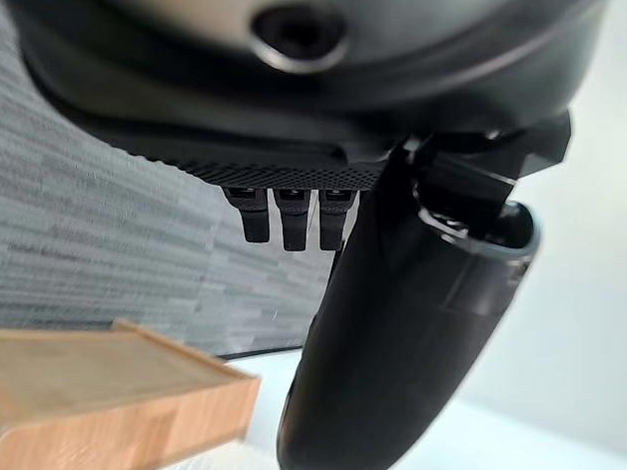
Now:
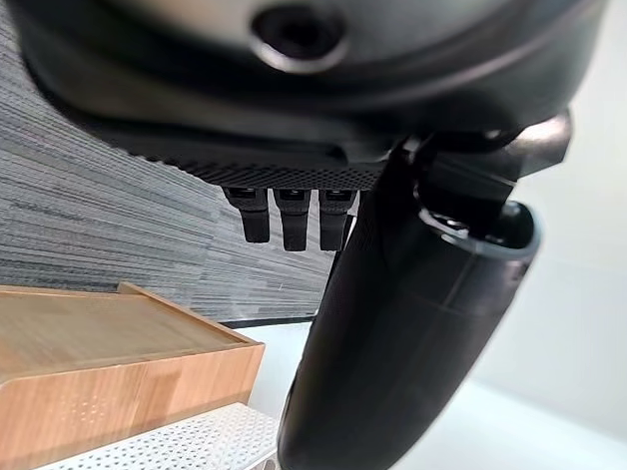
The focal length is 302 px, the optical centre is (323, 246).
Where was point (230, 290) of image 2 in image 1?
[224, 322]
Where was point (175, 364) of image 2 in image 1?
[171, 403]
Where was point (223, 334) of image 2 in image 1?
[218, 370]
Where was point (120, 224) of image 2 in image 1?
[115, 261]
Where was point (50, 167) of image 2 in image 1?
[47, 209]
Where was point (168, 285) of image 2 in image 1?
[162, 320]
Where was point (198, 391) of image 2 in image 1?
[195, 430]
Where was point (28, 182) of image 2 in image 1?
[25, 225]
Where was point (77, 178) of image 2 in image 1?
[73, 219]
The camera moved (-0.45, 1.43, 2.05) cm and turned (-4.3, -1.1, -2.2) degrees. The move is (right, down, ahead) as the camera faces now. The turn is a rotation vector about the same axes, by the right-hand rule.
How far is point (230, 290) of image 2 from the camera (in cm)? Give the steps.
Same point in image 1: (224, 322)
Lens distortion: small
Corrected for the turn = (224, 322) rotated by (4.3, 1.1, 2.2) degrees = (229, 294)
Shift in y = 294 - 290 = 4 px, too small to triangulate
Depth ≈ 109.7 cm
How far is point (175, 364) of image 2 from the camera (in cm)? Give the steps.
Same point in image 1: (171, 403)
Lens distortion: small
Corrected for the turn = (171, 403) rotated by (4.3, 1.1, 2.2) degrees = (178, 368)
Shift in y = 368 - 364 = 4 px, too small to triangulate
Depth ≈ 38.7 cm
